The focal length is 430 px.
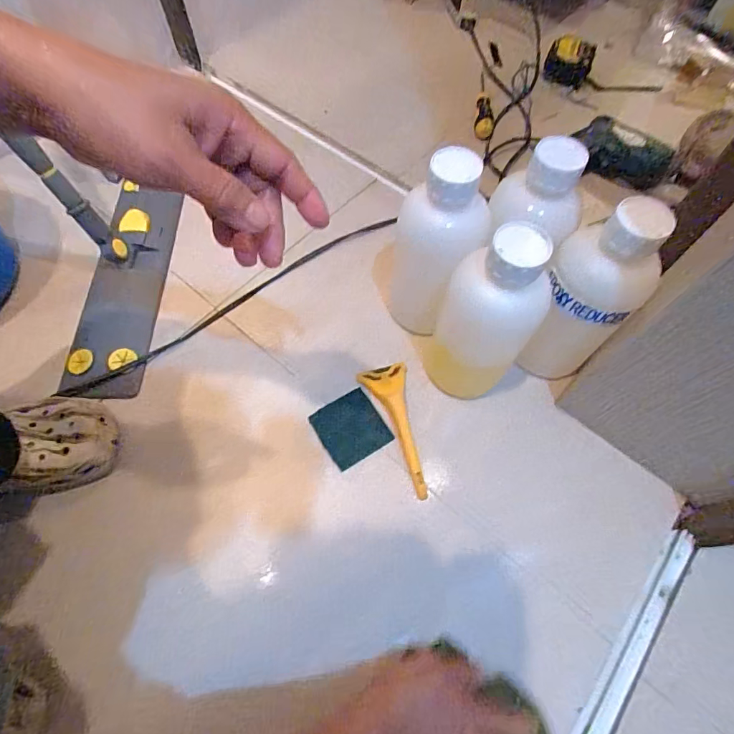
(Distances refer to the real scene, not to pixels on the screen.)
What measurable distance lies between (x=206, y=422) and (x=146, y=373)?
4.03 inches

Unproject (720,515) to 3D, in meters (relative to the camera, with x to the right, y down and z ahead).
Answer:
(0.378, 0.158, 0.459)

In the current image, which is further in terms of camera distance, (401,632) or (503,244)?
(401,632)

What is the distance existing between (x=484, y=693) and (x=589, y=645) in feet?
0.38

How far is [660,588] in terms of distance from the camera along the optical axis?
0.47 metres

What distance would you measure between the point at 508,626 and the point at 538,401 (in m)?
0.25

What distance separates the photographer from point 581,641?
41.8cm

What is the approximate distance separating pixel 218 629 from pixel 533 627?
0.31m

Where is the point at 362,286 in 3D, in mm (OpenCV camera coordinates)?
(-7, -114, 606)

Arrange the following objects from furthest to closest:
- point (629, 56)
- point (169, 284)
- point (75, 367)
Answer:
1. point (629, 56)
2. point (169, 284)
3. point (75, 367)

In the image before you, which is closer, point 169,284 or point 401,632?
point 401,632

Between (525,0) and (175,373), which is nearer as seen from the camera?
(175,373)

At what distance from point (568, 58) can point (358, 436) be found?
87.6 centimetres

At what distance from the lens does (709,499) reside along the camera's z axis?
0.46 meters

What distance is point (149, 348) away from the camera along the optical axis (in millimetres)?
548

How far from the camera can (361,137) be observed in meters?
1.03

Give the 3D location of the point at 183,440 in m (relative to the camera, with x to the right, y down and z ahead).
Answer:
(-0.212, 0.085, 0.499)

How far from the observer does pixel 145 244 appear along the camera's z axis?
0.61 meters

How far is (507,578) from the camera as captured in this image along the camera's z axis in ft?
1.44

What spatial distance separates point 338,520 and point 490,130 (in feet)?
2.33

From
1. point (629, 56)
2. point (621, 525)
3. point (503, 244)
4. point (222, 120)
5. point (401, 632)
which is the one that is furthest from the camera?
point (629, 56)

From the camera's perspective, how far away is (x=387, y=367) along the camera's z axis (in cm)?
54.1

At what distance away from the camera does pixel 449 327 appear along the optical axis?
1.688 feet
